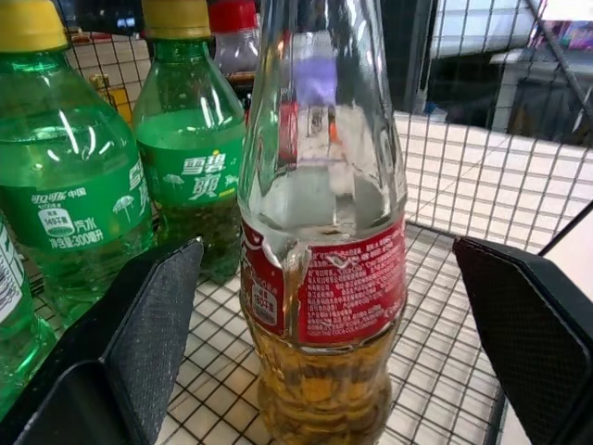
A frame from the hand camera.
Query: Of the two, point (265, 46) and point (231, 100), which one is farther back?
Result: Point (231, 100) is farther.
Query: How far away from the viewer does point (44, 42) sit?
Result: Estimated at 134 mm.
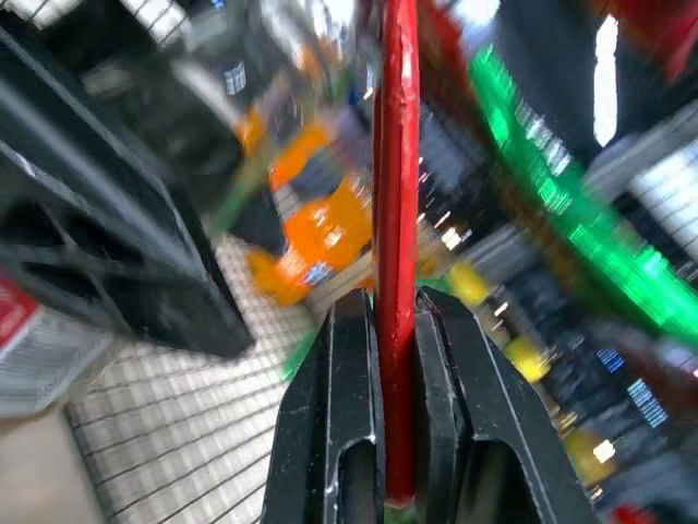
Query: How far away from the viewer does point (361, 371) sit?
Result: Estimated at 66 mm.
